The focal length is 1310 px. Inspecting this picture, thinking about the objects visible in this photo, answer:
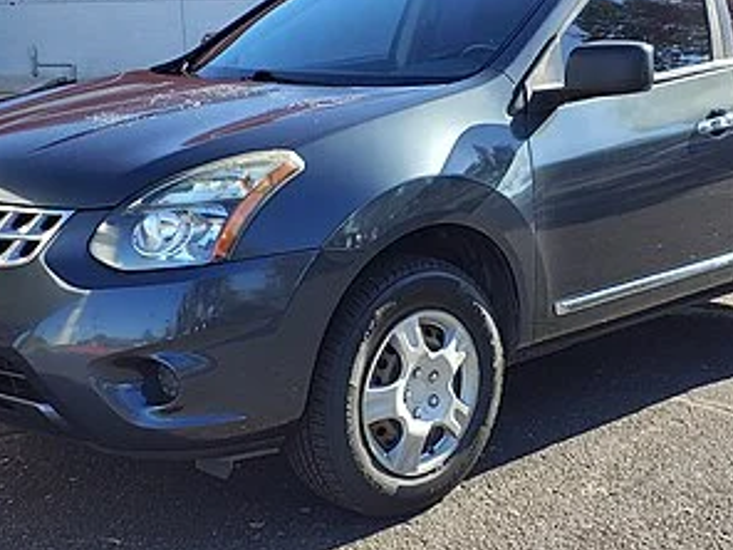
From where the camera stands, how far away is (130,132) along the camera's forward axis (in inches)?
153

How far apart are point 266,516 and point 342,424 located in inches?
19.7

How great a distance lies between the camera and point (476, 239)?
4.14 meters

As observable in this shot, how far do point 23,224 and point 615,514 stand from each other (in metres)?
1.97

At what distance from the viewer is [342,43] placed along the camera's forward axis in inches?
193

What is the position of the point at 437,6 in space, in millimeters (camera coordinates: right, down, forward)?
(265, -1006, 4857)

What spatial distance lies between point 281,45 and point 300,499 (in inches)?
71.7

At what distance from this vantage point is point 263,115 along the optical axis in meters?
3.97

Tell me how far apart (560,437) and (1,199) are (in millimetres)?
2142

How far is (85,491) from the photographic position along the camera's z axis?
426cm

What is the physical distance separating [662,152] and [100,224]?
2.13 meters

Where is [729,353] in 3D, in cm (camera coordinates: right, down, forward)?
(160, 34, 570)

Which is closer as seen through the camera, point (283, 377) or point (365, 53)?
point (283, 377)

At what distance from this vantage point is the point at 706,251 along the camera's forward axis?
496cm

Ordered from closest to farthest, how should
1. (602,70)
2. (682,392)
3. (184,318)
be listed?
1. (184,318)
2. (602,70)
3. (682,392)

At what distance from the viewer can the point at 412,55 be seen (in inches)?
183

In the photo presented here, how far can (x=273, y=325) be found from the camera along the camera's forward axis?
3.58 m

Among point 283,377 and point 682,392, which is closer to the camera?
point 283,377

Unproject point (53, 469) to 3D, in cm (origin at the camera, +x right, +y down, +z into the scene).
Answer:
(-105, 65, 444)

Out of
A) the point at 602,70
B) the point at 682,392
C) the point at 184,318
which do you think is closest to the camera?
the point at 184,318

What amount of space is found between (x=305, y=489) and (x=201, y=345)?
37.3 inches

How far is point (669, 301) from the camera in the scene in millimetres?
4893
